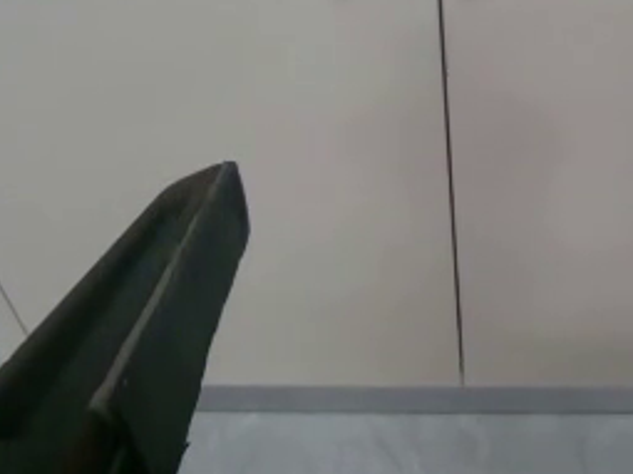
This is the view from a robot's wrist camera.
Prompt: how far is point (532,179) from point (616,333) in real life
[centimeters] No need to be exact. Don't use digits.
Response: Nineteen centimetres

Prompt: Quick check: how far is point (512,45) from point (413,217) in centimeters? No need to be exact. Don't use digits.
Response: Seventeen centimetres

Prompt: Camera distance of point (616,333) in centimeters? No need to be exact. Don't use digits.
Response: Sixty-nine centimetres

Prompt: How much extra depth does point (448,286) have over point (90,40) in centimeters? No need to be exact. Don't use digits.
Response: Ten centimetres

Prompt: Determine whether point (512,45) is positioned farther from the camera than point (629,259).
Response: No

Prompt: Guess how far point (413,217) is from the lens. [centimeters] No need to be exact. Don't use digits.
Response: Sixty-five centimetres

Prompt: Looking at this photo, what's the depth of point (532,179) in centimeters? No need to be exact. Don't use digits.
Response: Sixty centimetres

